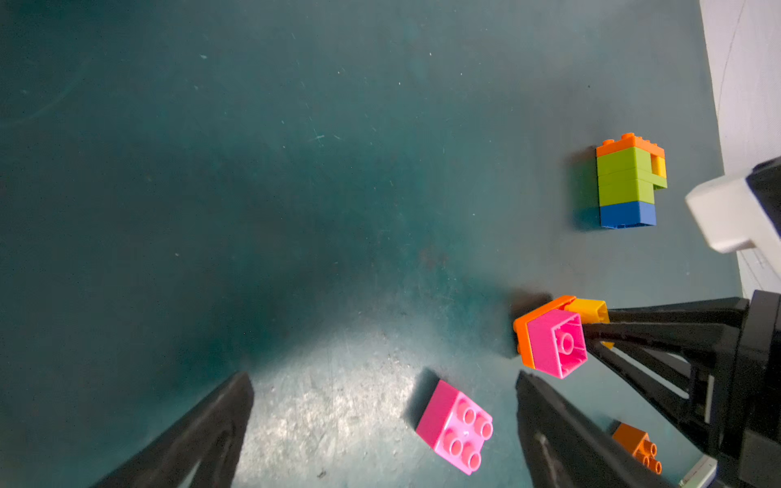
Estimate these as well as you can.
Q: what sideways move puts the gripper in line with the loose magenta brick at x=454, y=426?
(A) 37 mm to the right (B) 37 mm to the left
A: A
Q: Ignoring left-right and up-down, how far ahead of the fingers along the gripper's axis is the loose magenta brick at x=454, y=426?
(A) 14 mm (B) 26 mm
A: B
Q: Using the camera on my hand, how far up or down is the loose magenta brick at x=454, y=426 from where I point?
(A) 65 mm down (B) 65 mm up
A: A
